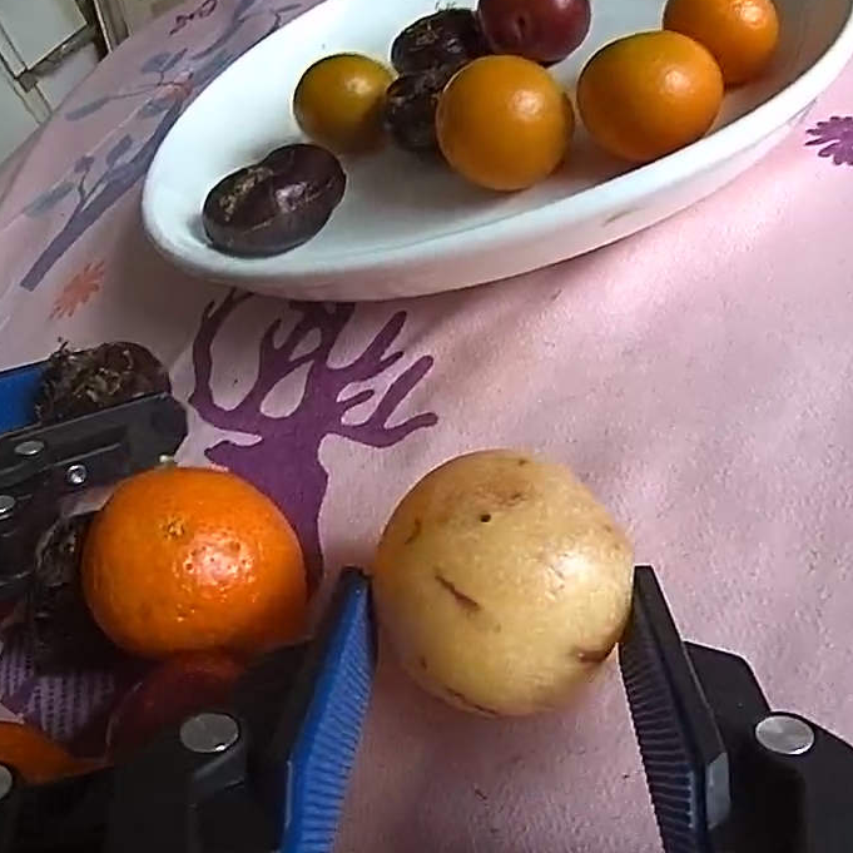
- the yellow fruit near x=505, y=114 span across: 4 centimetres.
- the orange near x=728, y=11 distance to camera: 20 centimetres.
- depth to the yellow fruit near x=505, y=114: 19 centimetres.
